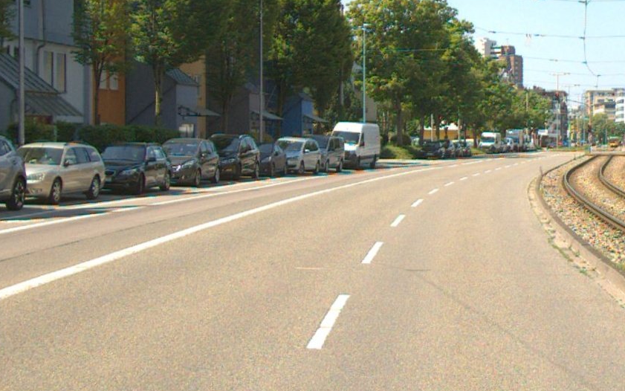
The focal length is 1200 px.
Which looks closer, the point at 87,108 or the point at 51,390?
the point at 51,390

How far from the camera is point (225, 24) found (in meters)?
54.7

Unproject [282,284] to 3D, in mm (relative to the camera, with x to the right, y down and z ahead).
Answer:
(-296, 879, 12657)

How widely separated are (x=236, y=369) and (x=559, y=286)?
217 inches

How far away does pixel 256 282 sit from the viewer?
41.9 ft

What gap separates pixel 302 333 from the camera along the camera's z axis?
958 centimetres

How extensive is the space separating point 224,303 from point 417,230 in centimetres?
889

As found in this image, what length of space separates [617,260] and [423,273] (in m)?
2.45

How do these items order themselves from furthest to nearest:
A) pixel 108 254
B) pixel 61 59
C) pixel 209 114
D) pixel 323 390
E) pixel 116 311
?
pixel 209 114 → pixel 61 59 → pixel 108 254 → pixel 116 311 → pixel 323 390

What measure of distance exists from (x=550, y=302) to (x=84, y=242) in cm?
861

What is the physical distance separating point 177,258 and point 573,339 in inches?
268

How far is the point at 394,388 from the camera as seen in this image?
7.47m

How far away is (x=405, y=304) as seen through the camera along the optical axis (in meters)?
11.3

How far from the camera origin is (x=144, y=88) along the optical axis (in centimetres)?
5895

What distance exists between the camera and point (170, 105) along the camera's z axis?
58.6m

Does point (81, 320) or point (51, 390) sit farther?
point (81, 320)

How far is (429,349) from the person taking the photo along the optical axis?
8872mm

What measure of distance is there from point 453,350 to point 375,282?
158 inches

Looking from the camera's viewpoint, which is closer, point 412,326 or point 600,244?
point 412,326

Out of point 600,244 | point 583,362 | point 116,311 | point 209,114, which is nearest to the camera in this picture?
point 583,362

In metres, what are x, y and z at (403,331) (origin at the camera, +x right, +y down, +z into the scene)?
(0.74, 1.06, 9.84)

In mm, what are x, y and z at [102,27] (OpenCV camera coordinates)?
(-7885, -6085, 46544)

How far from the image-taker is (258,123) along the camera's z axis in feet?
233
